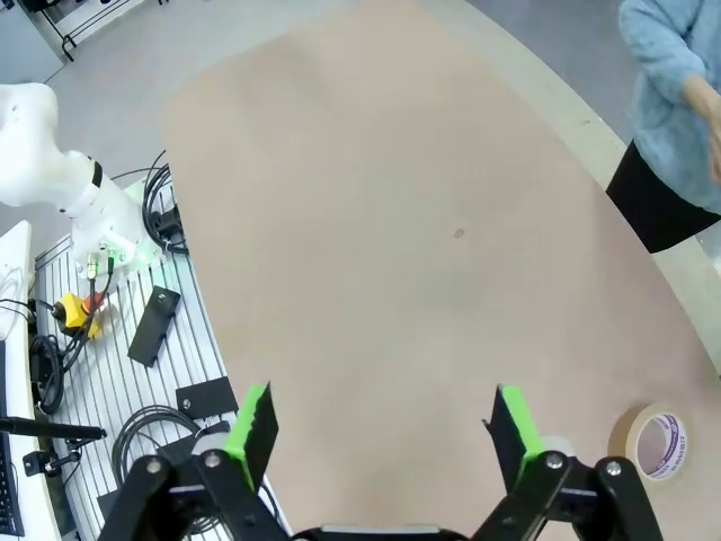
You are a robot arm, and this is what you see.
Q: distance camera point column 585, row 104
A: Close to 65.7 inches.
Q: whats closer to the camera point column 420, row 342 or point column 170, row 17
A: Should be point column 420, row 342.
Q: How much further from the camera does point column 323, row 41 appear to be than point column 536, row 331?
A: Around 10.1 inches, I think.
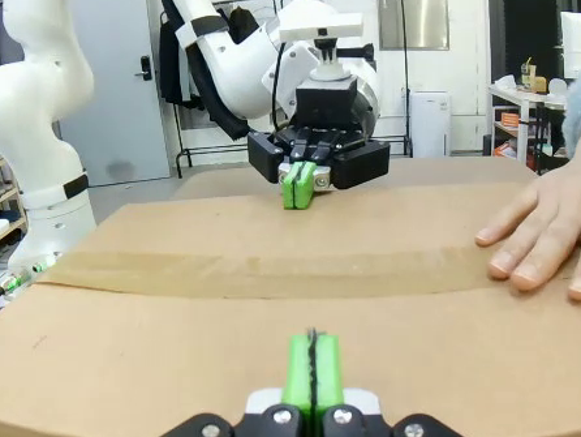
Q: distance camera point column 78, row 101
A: Close to 27.4 inches.
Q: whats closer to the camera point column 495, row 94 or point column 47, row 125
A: Should be point column 47, row 125.
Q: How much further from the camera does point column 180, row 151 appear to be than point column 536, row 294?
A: Around 163.6 inches, I think.
